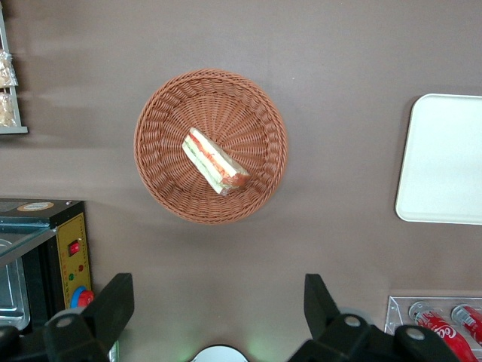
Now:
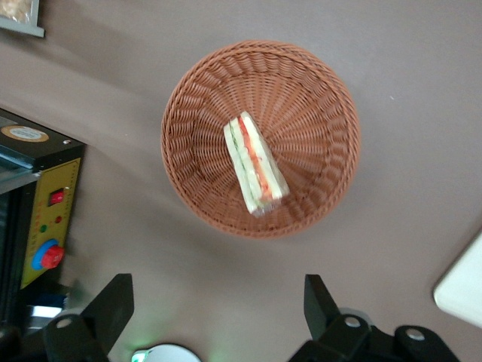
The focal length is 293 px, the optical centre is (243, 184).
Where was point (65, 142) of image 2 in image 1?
[67, 203]
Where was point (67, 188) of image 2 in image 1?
[80, 239]
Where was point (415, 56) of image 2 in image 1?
[295, 44]
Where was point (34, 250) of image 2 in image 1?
[69, 296]
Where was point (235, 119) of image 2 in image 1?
[187, 136]
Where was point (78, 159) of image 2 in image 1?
[82, 213]
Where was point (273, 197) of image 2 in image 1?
[231, 176]
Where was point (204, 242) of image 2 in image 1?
[203, 243]
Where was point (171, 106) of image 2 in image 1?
[137, 144]
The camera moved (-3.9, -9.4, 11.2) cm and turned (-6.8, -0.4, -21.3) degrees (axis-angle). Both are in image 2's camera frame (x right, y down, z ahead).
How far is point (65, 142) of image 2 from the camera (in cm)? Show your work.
Same point in image 1: (67, 203)
Lens distortion: small
Without the rotation = (67, 203) rotated by (6.8, 0.4, 21.3) degrees = (79, 104)
Shift in y = 104 − 142 = -38 px
Pixels from centre = 104 − 184 = -80 px
Depth = (focal length × move down − pixels from centre × move ahead) ÷ shift = (293 × (-9.4) − (-80) × 11.2) ÷ (-38) = (-2754.2 − (-896)) ÷ (-38) = -1858.2 ÷ (-38) = 48.9 cm
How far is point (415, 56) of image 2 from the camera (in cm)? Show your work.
Same point in image 1: (295, 44)
Lens distortion: small
Without the rotation = (295, 44) rotated by (6.8, 0.4, 21.3) degrees = (357, 31)
Shift in x = 357 − 415 = -58 px
Pixels from centre = 357 − 243 = 114 px
Depth = (focal length × move right − pixels from centre × move ahead) ÷ shift = (293 × (-3.9) − 114 × 11.2) ÷ (-58) = (-1142.7 − 1276.8) ÷ (-58) = -2419.5 ÷ (-58) = 41.7 cm
